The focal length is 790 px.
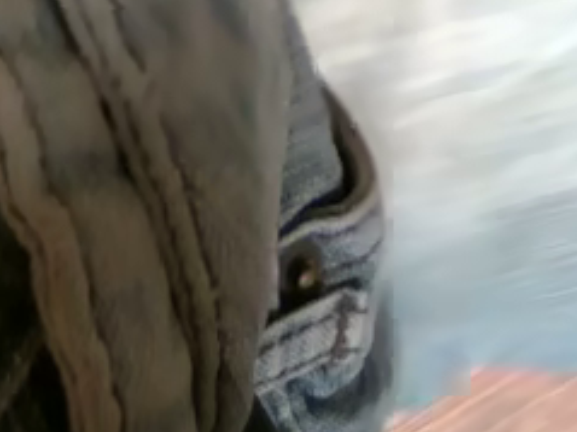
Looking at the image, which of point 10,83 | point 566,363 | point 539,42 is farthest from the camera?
point 566,363

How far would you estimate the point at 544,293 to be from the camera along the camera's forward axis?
10.91 inches

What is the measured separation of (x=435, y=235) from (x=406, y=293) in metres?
0.021

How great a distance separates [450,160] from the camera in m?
0.260

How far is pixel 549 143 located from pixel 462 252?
0.144 ft

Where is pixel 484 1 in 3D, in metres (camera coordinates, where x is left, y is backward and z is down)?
(-0.059, -0.247, -0.066)

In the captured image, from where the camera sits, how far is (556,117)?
26.1 cm

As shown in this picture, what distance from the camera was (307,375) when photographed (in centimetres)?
12.3

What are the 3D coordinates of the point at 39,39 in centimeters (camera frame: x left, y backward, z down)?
(2.5, -7.5, -1.8)

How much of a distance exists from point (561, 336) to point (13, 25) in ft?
0.820

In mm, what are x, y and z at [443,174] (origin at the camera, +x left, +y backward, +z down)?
(-48, -261, -14)

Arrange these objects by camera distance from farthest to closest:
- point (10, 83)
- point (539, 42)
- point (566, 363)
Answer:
point (566, 363) → point (539, 42) → point (10, 83)

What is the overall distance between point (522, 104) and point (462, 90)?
20 millimetres

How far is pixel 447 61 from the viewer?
250 mm

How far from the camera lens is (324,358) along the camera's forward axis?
0.409ft

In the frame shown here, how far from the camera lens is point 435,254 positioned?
26.7 centimetres

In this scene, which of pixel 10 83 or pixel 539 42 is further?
pixel 539 42

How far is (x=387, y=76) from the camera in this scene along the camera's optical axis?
24.9cm

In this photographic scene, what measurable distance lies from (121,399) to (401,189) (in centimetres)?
19.9

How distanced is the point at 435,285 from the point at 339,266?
0.157 metres

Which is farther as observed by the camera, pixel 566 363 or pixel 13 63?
pixel 566 363

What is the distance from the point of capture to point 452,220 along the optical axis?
0.871ft
